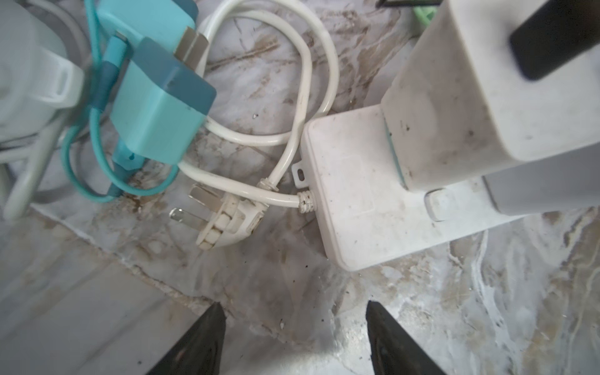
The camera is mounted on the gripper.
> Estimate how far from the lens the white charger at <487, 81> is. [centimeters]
6.1
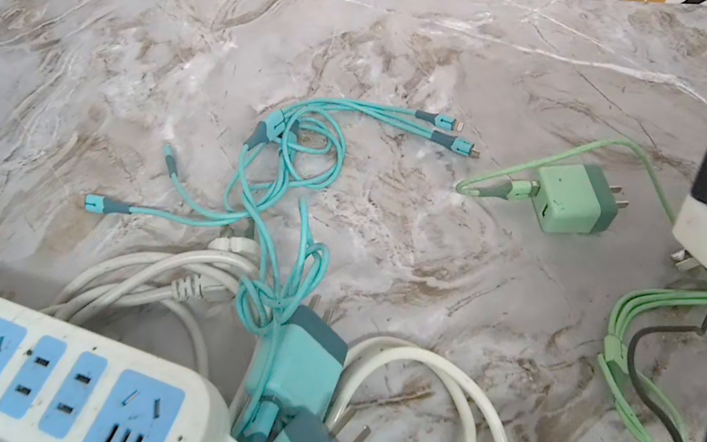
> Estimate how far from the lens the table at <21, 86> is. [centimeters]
41.1
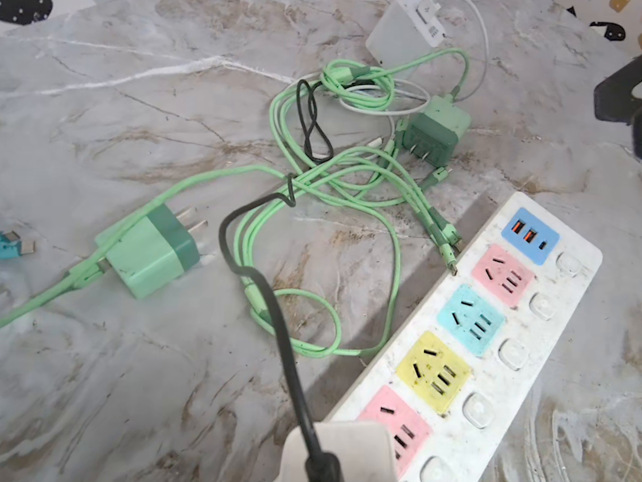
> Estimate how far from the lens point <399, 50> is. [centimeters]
36.1
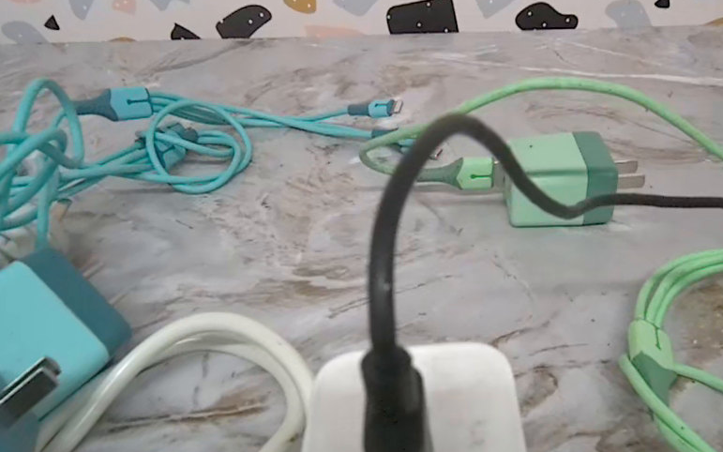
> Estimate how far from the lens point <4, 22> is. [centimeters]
58.0
